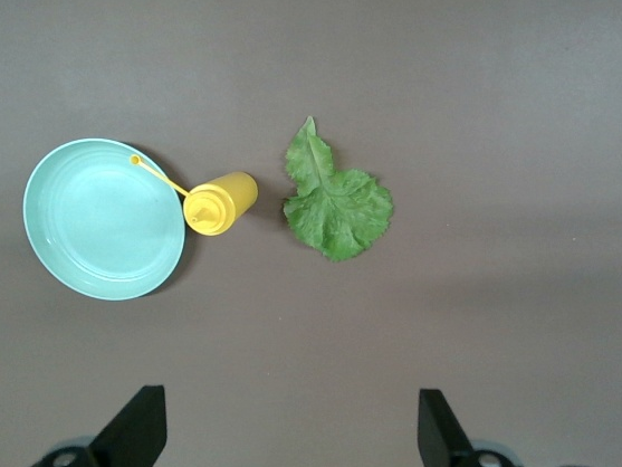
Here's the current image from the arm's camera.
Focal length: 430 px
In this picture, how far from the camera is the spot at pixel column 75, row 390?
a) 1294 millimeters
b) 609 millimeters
b
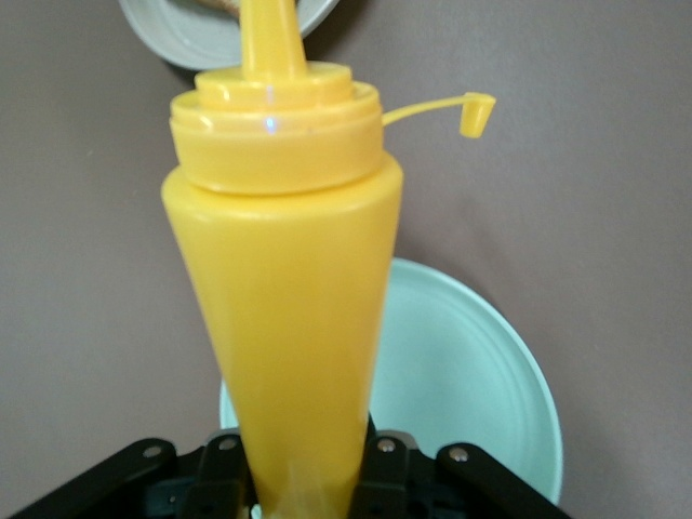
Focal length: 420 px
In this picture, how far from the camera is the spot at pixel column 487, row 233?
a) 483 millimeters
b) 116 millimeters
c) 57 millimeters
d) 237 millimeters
d
